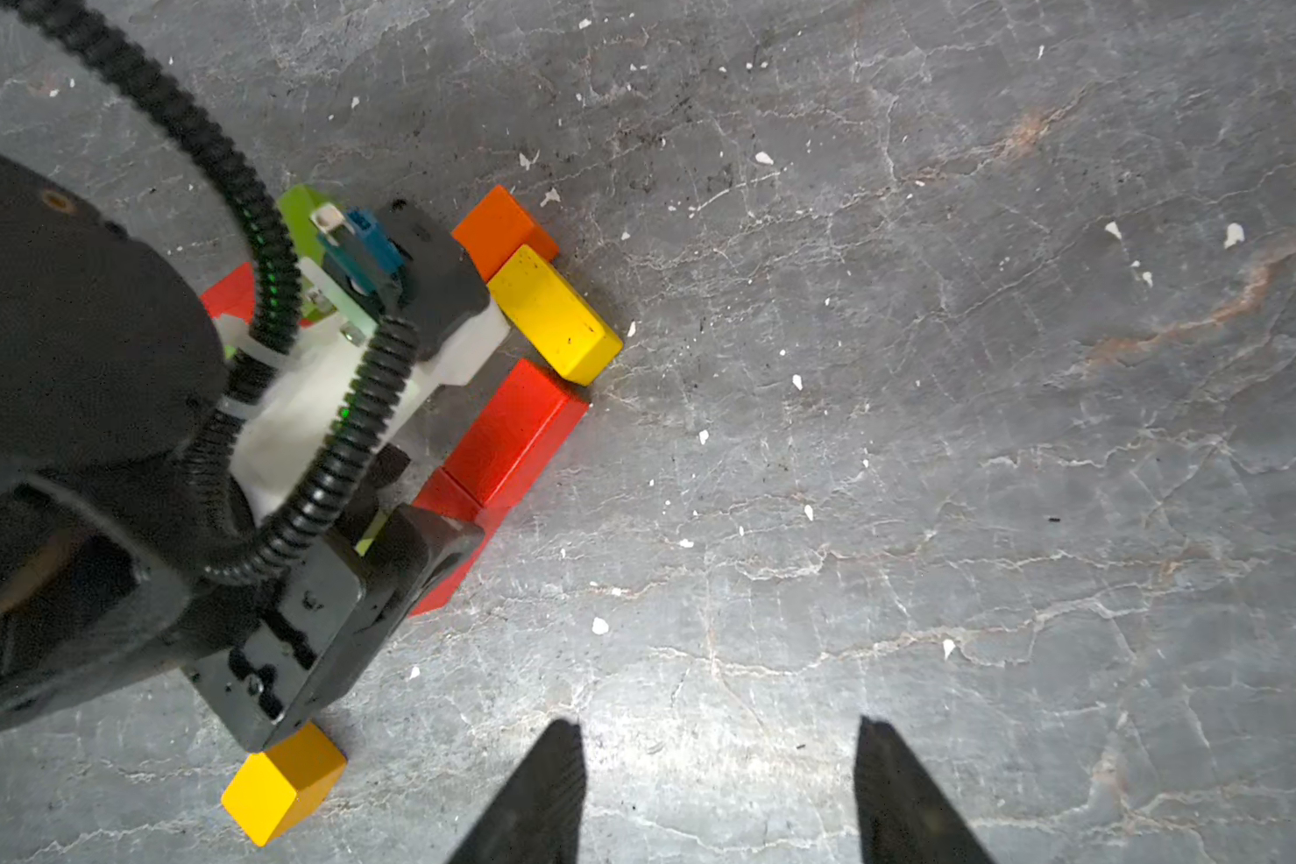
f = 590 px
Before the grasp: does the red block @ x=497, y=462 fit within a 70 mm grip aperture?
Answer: Yes.
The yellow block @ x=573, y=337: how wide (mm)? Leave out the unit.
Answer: 29
